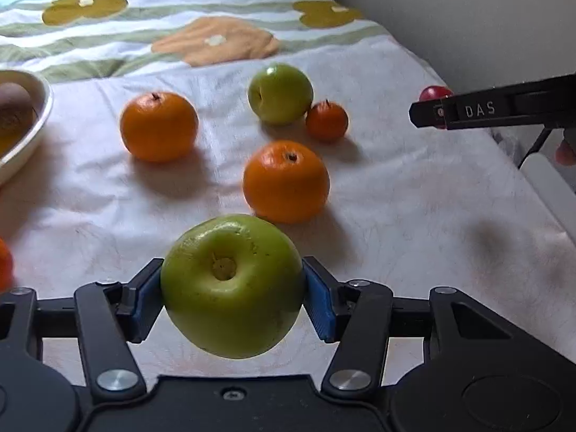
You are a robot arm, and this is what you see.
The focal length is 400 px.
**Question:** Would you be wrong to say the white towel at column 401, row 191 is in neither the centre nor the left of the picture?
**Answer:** no

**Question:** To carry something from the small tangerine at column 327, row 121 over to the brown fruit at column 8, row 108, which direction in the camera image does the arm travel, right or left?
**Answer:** left

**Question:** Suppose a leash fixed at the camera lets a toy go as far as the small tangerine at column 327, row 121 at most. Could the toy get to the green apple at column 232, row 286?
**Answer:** yes

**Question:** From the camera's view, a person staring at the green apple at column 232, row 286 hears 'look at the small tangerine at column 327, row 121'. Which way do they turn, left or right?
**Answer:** right

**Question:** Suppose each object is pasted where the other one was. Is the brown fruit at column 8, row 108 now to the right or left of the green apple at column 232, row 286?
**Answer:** right

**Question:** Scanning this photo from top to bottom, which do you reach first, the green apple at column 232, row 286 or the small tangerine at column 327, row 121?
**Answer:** the small tangerine

